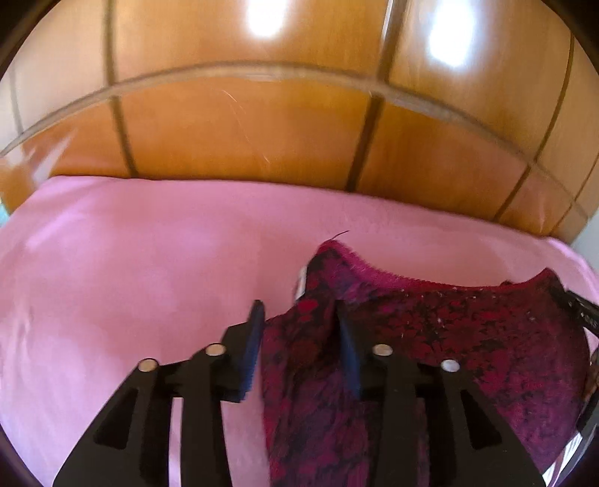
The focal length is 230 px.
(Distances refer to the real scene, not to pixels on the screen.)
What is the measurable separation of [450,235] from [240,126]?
12.88 inches

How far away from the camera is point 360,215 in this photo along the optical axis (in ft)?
0.888

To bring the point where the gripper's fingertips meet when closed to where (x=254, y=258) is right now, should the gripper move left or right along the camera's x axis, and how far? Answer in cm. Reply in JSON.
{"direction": "left", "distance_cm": 3.9}

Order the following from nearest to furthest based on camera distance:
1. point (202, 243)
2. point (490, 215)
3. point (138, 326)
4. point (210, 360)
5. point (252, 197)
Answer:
point (210, 360)
point (138, 326)
point (202, 243)
point (252, 197)
point (490, 215)

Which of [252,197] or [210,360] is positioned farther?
[252,197]

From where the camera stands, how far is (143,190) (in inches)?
9.83

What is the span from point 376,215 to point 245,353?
246 millimetres

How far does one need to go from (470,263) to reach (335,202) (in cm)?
19.6

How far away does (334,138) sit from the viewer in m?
0.290

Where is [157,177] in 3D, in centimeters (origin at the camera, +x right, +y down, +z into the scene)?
(-24.1, -11.8, 32.7)

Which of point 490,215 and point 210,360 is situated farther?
point 490,215

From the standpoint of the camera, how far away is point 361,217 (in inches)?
10.63

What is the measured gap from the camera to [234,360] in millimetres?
75

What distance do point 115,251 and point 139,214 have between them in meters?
0.056

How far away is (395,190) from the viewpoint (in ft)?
1.149

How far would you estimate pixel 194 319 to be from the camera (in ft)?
0.516

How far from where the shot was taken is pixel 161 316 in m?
0.153

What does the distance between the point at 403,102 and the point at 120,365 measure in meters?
0.409

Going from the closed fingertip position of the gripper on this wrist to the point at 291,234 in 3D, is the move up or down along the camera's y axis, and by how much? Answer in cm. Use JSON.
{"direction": "up", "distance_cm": 4.7}

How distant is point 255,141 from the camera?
0.966 feet

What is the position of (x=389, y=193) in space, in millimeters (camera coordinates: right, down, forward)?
(151, -89, 356)

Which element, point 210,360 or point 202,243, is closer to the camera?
point 210,360

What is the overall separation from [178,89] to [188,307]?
27.6 cm

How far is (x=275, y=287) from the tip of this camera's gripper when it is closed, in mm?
58

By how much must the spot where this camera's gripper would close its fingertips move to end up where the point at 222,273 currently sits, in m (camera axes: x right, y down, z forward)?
(-0.065, -0.012, 0.057)

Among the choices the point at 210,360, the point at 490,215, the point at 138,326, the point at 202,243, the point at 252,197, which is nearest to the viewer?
the point at 210,360

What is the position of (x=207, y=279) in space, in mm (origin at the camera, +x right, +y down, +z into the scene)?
(-76, 27, 181)
